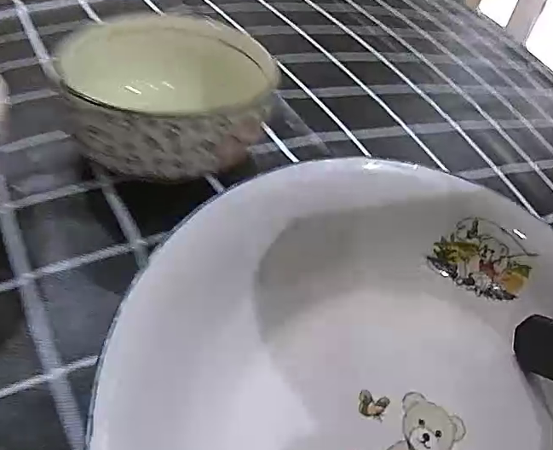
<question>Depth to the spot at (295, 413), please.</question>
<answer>12.3 centimetres</answer>
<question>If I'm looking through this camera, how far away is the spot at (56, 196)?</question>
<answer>23.5 centimetres</answer>
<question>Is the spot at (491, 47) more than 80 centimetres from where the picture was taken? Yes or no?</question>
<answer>no</answer>
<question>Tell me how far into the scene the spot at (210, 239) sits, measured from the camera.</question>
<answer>11.9 centimetres</answer>
